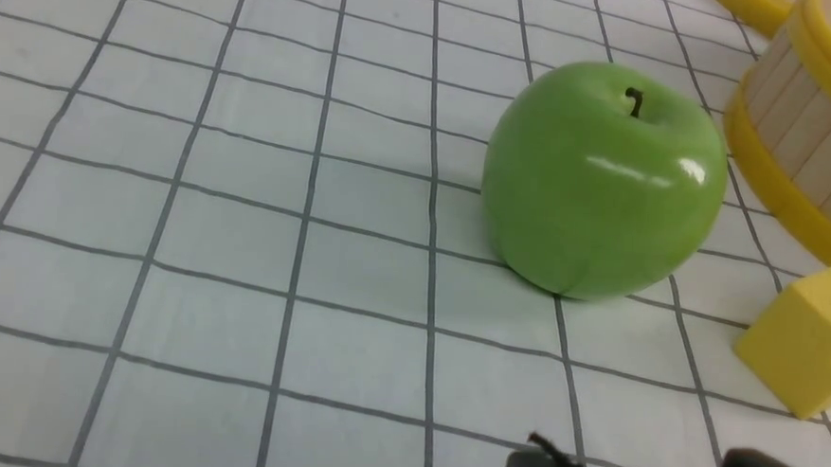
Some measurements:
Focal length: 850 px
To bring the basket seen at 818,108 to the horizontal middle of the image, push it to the left.
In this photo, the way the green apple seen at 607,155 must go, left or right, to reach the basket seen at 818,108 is right.
